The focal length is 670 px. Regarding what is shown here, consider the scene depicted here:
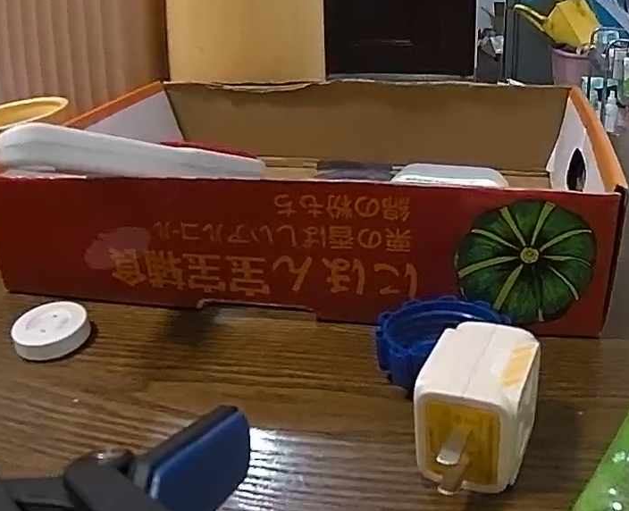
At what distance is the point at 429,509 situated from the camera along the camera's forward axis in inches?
7.78

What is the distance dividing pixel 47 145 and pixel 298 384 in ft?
0.45

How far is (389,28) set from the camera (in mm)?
4409

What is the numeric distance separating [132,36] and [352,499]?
1.480 feet

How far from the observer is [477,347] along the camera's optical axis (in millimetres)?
209

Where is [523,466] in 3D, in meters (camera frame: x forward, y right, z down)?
(0.209, 0.068, 0.072)

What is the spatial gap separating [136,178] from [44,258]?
0.276 feet

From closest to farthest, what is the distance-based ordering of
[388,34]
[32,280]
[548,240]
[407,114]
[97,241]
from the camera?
[548,240], [97,241], [32,280], [407,114], [388,34]

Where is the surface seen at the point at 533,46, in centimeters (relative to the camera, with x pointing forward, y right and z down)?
(275.3, 94.9, -94.1)

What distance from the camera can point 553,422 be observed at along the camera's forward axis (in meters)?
0.23

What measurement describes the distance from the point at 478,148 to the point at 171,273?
258 mm

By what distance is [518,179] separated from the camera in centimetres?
45.6

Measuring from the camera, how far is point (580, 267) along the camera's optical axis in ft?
0.85

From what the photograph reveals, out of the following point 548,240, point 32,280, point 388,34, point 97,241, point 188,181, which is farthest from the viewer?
point 388,34

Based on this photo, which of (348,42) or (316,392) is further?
(348,42)

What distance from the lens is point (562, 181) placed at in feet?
1.32

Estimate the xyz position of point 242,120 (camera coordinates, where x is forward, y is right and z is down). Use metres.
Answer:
(0.512, -0.058, -0.104)

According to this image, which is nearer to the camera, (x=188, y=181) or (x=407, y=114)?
(x=188, y=181)

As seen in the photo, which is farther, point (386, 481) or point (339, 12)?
point (339, 12)

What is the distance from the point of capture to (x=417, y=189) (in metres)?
0.26

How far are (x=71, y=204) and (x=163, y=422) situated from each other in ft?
0.41

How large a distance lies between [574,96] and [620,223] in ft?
0.66

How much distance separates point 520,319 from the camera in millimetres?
277
